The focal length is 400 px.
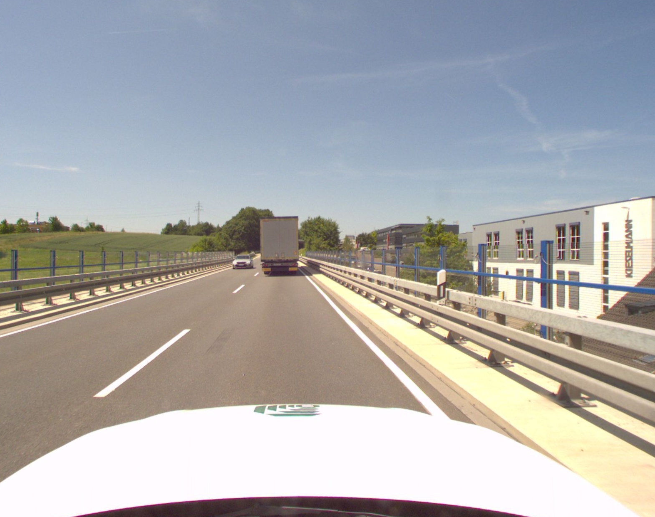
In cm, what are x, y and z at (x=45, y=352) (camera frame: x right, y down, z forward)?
(-473, 155, 624)

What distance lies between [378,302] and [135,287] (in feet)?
37.6

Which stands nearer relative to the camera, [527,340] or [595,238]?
[527,340]

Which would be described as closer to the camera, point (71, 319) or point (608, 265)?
point (71, 319)

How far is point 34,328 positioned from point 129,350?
382 cm

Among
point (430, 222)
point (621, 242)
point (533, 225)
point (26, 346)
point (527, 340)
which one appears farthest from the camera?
point (533, 225)

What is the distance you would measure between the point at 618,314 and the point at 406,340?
27.5 meters

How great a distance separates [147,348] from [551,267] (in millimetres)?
6484

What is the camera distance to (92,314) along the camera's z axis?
10384 millimetres

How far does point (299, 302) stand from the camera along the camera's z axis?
1278cm

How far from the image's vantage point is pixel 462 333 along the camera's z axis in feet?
18.8

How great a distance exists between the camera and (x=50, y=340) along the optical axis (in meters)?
7.06

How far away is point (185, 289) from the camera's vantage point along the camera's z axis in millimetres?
17518

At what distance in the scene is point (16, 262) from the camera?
10992 mm

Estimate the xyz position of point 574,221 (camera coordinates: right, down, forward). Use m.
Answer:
(34.98, -5.26, 62.75)

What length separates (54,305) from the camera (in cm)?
1102

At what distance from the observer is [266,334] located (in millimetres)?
7753

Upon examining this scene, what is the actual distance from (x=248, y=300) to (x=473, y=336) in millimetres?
8997

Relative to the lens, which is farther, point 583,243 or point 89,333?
point 583,243

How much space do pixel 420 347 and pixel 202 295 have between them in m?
10.5

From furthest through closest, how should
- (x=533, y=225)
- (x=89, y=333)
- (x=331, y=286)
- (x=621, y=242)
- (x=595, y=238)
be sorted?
(x=533, y=225), (x=595, y=238), (x=621, y=242), (x=331, y=286), (x=89, y=333)

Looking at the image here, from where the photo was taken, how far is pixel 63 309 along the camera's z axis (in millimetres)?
10507

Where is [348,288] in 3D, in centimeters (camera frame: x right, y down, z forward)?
(73, 119, 1628)
